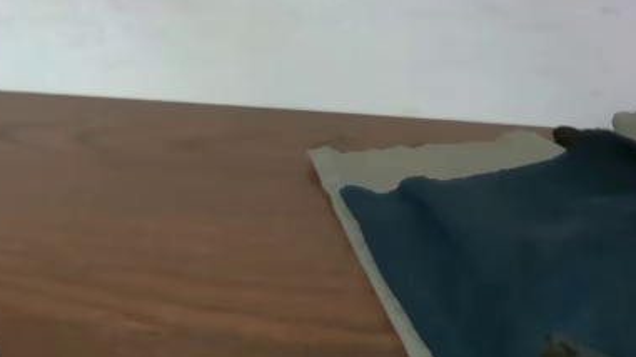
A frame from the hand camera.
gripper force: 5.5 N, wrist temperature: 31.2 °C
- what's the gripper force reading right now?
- the gripper force is 5.5 N.
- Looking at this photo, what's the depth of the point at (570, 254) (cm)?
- Approximately 37.4 cm.
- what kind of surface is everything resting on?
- it's all on a brown surface with a wood grain look.
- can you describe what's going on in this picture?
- a dark blue cloth lies on top of a pale greyish-beige one at the right side of a brown wood-grain surface. the left side of the surface is empty, and there's a plain whitish area across the top. the picture is a bit blurry.
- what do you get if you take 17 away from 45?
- 45 minus 17 is 28.
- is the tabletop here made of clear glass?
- no, it looks like brown wood
